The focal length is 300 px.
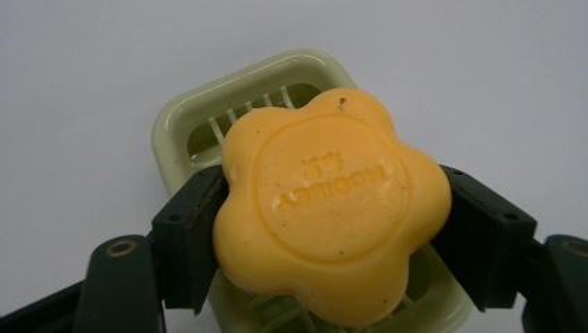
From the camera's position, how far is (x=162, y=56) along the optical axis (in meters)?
0.169

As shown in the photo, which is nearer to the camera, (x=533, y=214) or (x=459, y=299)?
(x=459, y=299)

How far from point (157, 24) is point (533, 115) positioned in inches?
8.50

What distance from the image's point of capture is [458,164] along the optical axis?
14.7 centimetres

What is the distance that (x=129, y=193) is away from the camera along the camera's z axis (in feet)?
0.458

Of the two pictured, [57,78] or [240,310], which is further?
[57,78]

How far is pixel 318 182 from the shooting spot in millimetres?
67

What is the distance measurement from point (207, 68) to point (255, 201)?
0.122m

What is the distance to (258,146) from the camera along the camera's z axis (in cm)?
7.3

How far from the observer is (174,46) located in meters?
0.171

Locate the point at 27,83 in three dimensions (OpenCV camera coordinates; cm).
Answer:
(-14.3, -4.4, 16.1)

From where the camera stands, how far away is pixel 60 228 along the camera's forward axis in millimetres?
134

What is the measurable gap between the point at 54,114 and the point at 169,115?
0.272 ft

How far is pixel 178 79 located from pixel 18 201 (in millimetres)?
94

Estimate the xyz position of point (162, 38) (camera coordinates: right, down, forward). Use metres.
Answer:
(-0.075, -0.074, 0.173)

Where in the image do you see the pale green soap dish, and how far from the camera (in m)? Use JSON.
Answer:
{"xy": [201, 118], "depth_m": 0.128}

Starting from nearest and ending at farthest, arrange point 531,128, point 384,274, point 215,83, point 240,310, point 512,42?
point 384,274 → point 240,310 → point 215,83 → point 531,128 → point 512,42

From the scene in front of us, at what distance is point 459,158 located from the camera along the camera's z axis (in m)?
0.148
